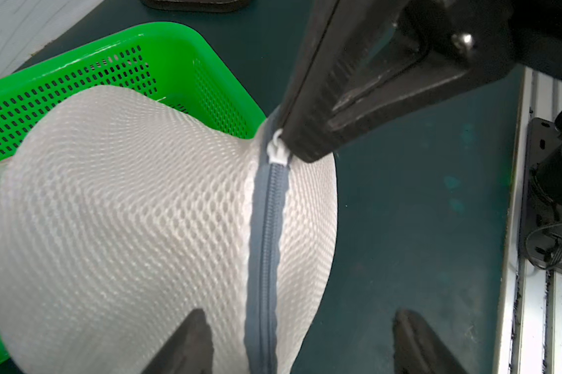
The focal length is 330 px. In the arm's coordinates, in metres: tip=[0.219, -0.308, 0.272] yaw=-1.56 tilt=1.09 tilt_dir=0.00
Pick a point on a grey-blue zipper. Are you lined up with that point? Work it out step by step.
Grey-blue zipper: at (268, 265)
Going straight down, the gripper lands at: (302, 340)
Gap right in the picture: about -0.011 m
Gap up in the picture: about 0.015 m
Picture right, in the arm's axes = (cos(yaw), sin(yaw)) = (cos(-1.56), sin(-1.56)) = (0.011, -1.000)
Picture up, in the arm's axes = (-sin(yaw), cos(yaw)) = (1.000, 0.011)
Move = gap right * picture right + gap up * picture up = -0.011 * (0.011, -1.000) + 0.015 * (1.000, 0.011) = (0.015, 0.011) m
Target = tip + move = (0.219, -0.308) + (0.015, 0.011) = (0.234, -0.297) m
Distance to move = sqrt(0.015^2 + 0.011^2) = 0.019 m
Lined up (within 0.02 m)? 0.019 < 0.02, so yes
